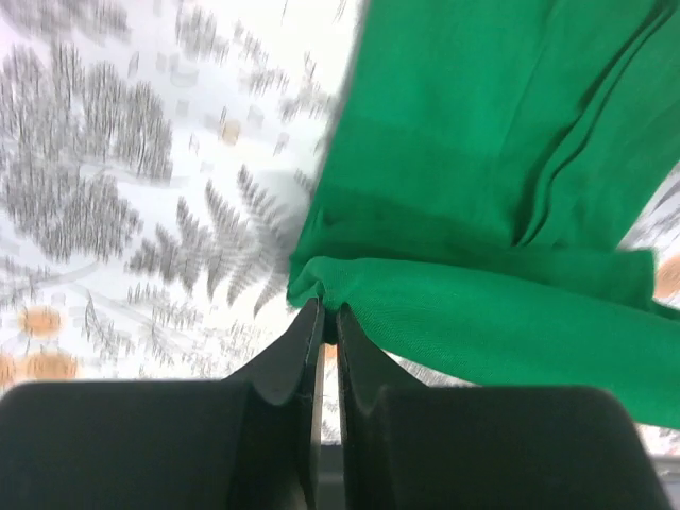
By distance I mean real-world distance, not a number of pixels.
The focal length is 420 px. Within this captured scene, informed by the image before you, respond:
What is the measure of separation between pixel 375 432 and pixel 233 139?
0.192m

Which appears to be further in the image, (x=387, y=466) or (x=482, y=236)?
(x=482, y=236)

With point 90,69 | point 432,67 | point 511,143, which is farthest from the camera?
point 511,143

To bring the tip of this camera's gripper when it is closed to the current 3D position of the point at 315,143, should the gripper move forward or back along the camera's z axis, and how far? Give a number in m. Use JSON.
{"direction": "forward", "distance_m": 0.066}

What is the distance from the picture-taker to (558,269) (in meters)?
0.281

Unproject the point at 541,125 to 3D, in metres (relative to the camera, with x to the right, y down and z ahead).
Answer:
(0.120, -0.076, 0.236)

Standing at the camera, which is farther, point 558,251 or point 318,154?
point 558,251

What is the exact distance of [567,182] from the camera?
0.252 metres

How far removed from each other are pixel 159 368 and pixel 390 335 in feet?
0.634

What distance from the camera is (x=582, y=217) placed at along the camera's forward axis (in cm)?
27.0

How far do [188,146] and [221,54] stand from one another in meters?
0.046

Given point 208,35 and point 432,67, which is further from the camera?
point 432,67

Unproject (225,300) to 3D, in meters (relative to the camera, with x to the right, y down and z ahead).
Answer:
(-0.066, 0.026, 0.260)

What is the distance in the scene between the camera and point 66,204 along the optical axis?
208 millimetres

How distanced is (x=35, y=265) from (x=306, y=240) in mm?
147

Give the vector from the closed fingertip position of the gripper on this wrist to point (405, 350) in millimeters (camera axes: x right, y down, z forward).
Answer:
(29, 16, 7)

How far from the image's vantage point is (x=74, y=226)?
0.215 meters

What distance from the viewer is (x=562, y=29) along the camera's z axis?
20.9cm

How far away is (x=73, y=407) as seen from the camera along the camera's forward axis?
1.29 inches

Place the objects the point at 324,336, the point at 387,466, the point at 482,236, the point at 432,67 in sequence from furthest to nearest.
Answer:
the point at 482,236 → the point at 432,67 → the point at 324,336 → the point at 387,466

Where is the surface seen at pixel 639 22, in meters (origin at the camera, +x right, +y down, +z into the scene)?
(0.160, -0.123, 0.215)

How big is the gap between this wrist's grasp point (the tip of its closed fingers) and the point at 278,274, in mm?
112

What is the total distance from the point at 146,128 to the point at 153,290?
9.7 cm

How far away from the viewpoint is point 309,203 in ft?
0.769

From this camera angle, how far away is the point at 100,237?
221 mm

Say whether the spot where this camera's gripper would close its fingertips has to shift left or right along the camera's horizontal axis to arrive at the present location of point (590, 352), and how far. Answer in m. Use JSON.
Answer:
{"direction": "right", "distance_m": 0.107}

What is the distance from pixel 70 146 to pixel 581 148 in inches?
10.85
